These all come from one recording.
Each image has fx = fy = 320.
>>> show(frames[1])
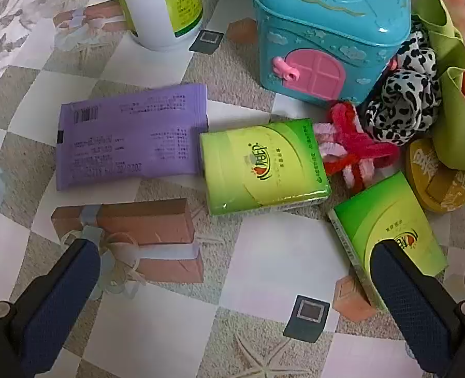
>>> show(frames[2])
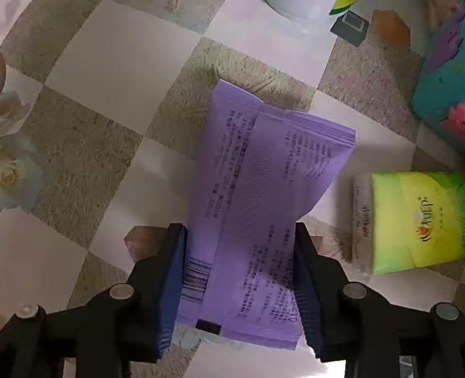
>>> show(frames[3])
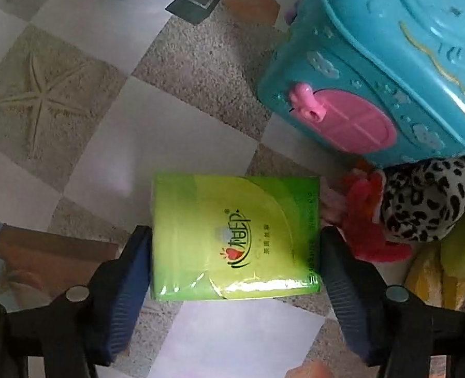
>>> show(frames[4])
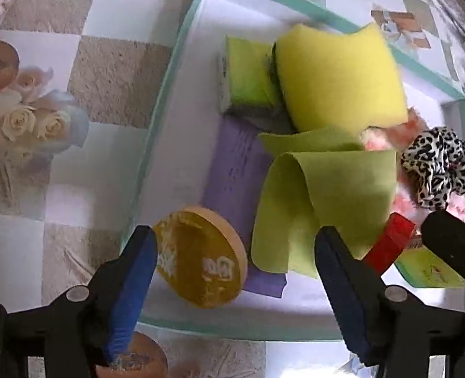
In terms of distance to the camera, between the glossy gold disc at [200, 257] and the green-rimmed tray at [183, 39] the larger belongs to the green-rimmed tray.
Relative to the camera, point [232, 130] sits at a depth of 19.3 cm.
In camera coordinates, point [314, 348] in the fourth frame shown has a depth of 19.4 cm.
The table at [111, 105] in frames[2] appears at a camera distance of 13.3 cm.
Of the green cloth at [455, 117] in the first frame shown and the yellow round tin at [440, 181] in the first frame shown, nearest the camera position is the green cloth.
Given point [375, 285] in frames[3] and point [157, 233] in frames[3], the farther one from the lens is point [157, 233] in frames[3].
